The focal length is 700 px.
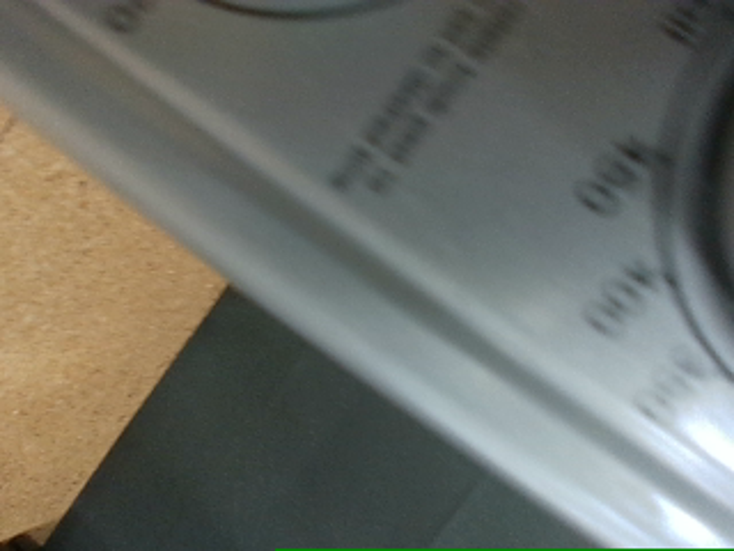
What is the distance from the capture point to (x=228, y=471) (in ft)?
1.432

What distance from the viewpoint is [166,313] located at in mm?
393

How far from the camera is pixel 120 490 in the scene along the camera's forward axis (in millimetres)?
454

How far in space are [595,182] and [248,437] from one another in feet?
1.335

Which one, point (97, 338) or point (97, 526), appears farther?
point (97, 526)

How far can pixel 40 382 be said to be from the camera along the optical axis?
0.327 metres

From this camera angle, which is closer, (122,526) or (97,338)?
(97,338)

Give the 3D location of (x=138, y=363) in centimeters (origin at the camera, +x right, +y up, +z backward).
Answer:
(-13.8, -5.3, -40.7)

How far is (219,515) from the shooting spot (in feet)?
1.434

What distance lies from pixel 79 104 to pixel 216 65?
0.012 meters

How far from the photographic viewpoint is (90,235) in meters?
0.286

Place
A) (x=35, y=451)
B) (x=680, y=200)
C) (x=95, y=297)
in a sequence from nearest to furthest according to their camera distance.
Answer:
1. (x=680, y=200)
2. (x=95, y=297)
3. (x=35, y=451)

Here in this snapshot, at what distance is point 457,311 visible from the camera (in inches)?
2.20

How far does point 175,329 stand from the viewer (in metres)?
0.418

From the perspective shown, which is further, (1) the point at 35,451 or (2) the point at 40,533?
(2) the point at 40,533

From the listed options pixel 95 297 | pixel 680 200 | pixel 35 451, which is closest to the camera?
pixel 680 200

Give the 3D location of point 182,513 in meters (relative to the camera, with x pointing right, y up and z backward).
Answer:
(-0.123, -0.151, -0.444)

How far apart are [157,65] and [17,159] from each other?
0.194 m

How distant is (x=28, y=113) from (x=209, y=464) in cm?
40.9

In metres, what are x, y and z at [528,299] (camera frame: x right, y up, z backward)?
(0.012, -0.002, -0.055)

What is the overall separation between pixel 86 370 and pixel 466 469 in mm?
211

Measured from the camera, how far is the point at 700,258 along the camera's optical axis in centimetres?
5.4
